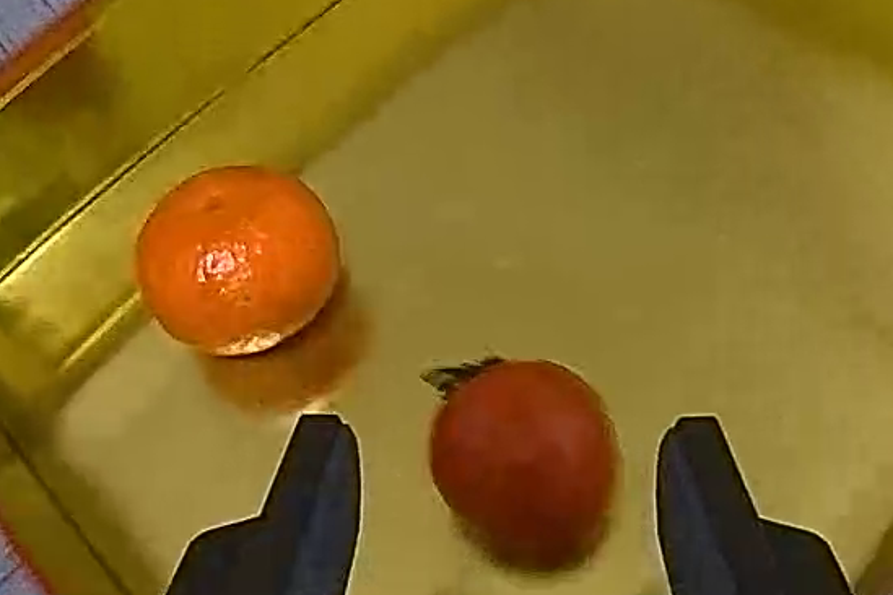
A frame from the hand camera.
Suppose the wrist-camera picture is spun 180 degrees. Of the red tomato at <524, 460> or the mandarin at <238, 257>, which ends up closer to the image's top?
the red tomato

As the camera sees it, on which side, right or left, is the mandarin at <238, 257> free to be touched without a sideways swipe also catching the red tomato at <524, 460>?
left

Which image half, left or right, should the arm drop a lid in so it is on the other side from the mandarin at <238, 257>?
right

